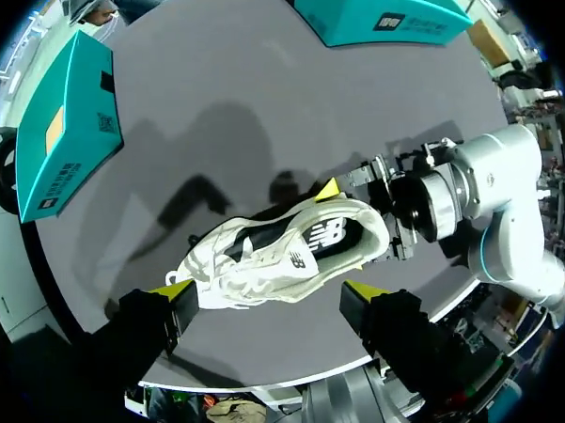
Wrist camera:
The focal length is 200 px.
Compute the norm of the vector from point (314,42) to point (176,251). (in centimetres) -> 42.1
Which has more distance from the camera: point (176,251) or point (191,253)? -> point (176,251)
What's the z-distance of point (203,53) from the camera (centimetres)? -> 23.9
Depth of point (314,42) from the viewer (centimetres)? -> 24.2
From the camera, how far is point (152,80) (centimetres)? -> 24.2
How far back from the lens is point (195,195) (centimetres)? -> 27.8
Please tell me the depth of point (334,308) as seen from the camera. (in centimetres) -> 31.3
